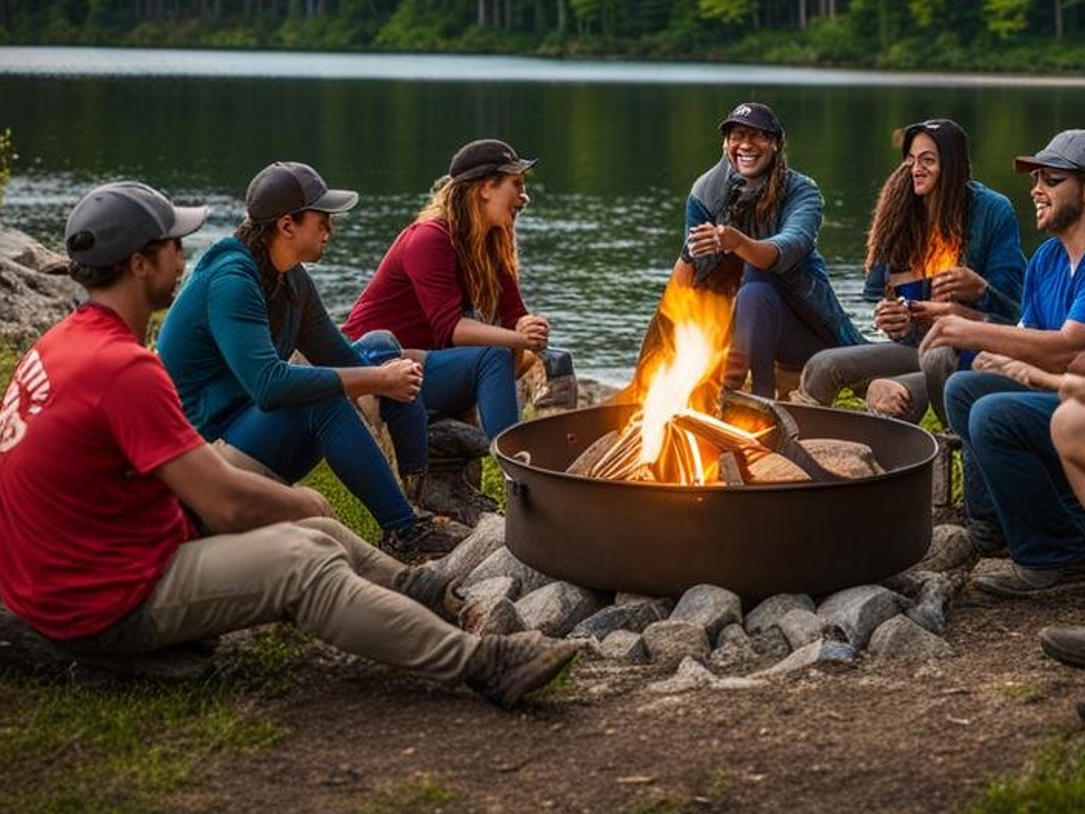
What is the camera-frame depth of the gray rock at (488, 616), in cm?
627.0
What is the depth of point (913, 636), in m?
5.902
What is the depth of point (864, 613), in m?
6.098
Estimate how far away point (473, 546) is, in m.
7.145
